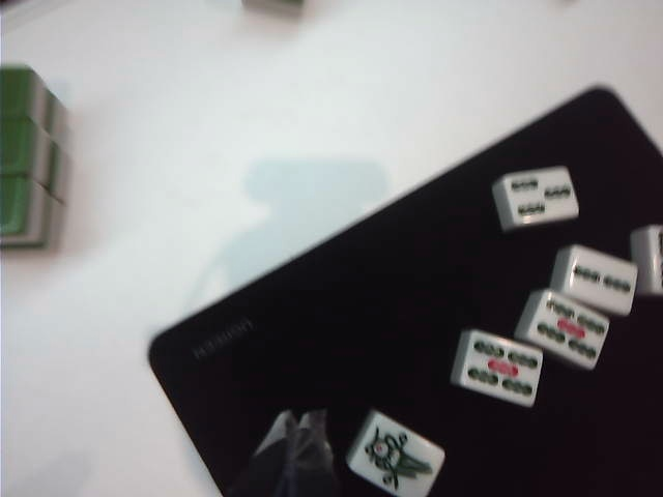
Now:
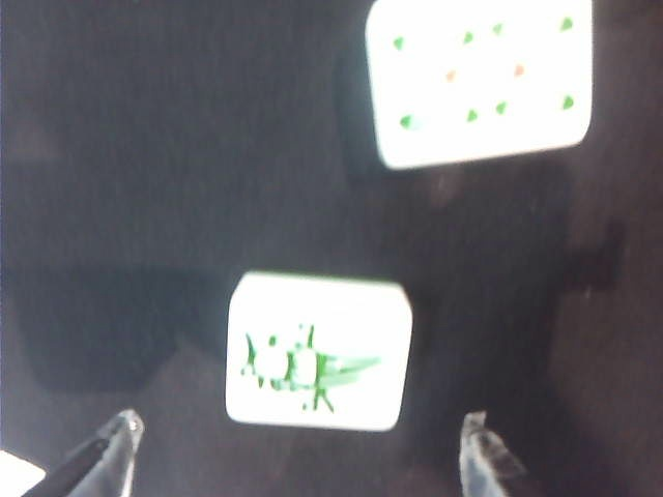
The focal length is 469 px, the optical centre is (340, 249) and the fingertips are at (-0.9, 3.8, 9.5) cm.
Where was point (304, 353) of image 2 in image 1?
[396, 451]
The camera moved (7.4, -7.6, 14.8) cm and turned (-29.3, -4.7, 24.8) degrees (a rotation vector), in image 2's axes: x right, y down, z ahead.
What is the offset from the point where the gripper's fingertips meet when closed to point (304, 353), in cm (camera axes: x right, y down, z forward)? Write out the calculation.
Same point in image 1: (396, 451)
Lens distortion: small
With the camera's turn undone = (396, 451) rotated by (29.3, 4.7, -24.8) degrees = (456, 160)
Disparity in y = 160 − 353 = -193 px
Pixels from centre = 160 − 249 = -89 px
Depth = (focal length × move down − pixels from centre × move ahead) / disparity = (469 × (-7.6) − (-89) × 14.8) / (-193) = (-3564.4 − (-1317.2)) / (-193) = -2247.2 / (-193) = 11.6 cm
Right of the camera = (x − centre x) × depth / focal length = (304 − 340) × 11.6 / 469 = -0.9 cm
Down from the camera = (y − centre y) × depth / focal length = (353 − 249) × 11.6 / 469 = 2.6 cm
Offset = (right, down, depth) − fingertips = (-0.9, 2.6, 11.6) − (-0.9, 3.8, 9.5) = (0.0, -1.2, 2.1) cm
Between the fingers? no
